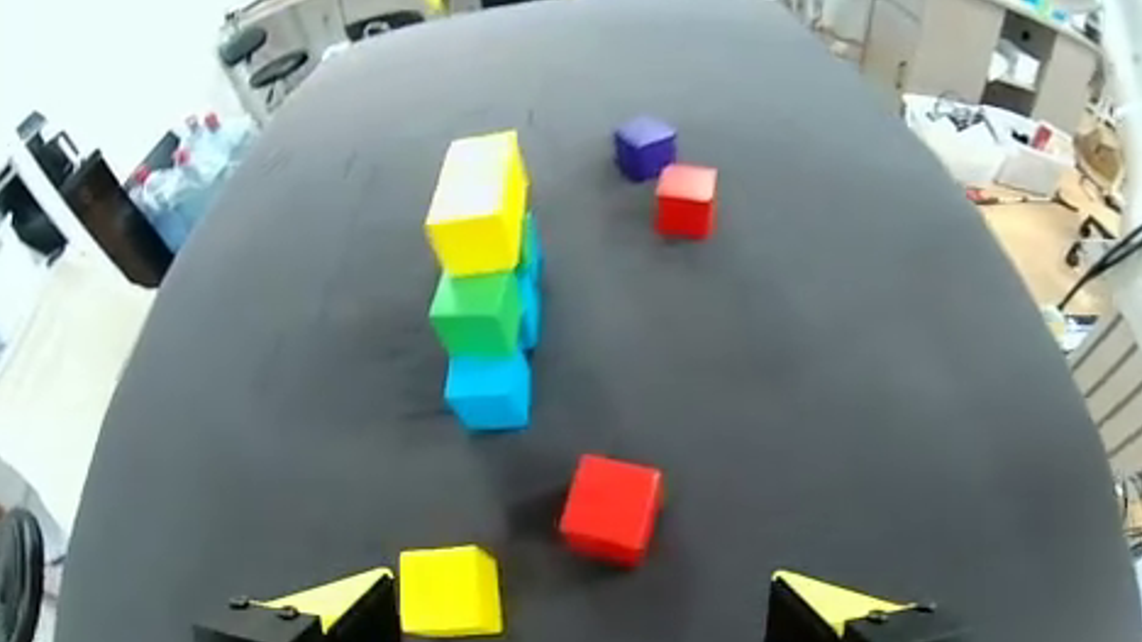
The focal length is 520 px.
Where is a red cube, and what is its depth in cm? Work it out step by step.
Position in the image: (613, 496)
Edges: (567, 498), (654, 521)
Size in pixels = sqrt((654 - 567)^2 + (521 - 498)^2) = 90 px
True size ≈ 3.3 cm
Distance = focal length * true size / size in pixels = 520 * 3.3 / 90 = 19.1 cm
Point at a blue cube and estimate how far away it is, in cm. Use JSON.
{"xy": [489, 391], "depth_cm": 21.1}
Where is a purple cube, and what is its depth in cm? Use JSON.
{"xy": [645, 142], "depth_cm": 29.7}
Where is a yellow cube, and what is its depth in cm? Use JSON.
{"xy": [450, 599], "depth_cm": 16.8}
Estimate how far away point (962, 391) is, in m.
0.216
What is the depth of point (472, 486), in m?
0.221
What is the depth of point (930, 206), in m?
0.291
